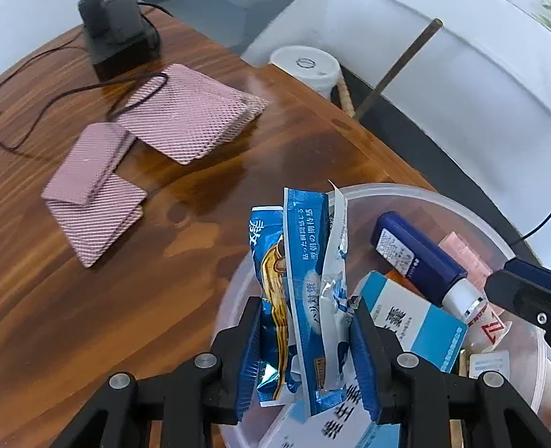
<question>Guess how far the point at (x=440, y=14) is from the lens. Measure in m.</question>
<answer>around 0.672 metres</answer>
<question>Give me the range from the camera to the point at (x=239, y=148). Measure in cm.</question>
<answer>around 23.8 centimetres</answer>
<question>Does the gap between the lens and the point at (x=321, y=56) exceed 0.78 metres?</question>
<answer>yes</answer>
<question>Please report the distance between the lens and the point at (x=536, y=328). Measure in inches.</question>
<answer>around 5.4 inches</answer>
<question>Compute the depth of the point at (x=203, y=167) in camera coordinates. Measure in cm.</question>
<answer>around 22.7 centimetres</answer>
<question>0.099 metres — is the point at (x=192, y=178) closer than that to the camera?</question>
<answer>no</answer>
